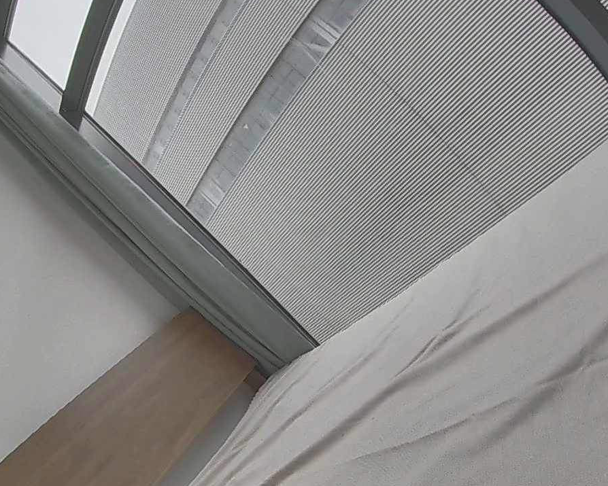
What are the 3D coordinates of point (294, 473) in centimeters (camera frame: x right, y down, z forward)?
(-1.1, 40.2, 53.3)

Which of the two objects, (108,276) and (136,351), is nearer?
(136,351)

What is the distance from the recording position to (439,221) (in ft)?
3.639

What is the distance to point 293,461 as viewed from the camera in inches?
22.21

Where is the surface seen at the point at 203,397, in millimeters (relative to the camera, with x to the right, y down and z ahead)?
(-376, 564, 1181)

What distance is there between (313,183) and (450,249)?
0.504m

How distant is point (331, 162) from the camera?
1207 millimetres

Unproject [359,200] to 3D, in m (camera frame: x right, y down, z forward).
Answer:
(0.184, -0.143, 1.203)

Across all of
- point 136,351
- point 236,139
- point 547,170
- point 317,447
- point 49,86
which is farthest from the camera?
point 49,86

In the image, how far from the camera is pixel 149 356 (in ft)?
3.878

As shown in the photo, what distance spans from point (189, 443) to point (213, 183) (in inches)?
39.35

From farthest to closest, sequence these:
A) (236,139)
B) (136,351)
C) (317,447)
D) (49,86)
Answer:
(49,86)
(236,139)
(136,351)
(317,447)

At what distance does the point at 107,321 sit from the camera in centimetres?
124.9

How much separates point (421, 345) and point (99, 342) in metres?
1.151

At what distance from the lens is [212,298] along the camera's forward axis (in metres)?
1.353

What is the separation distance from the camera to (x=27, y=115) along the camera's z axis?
1.379m

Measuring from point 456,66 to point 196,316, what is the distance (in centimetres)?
130.1

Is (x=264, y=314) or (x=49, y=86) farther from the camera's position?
(x=49, y=86)

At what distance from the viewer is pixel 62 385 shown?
0.964 meters

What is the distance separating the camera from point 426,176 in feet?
3.586

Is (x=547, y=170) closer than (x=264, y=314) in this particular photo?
Yes

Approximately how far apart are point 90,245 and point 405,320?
1.375m

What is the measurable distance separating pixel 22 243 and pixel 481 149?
171.0cm
